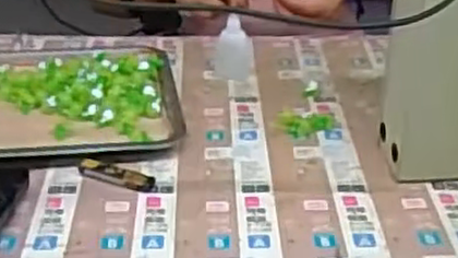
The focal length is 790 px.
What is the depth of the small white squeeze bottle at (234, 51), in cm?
101.5
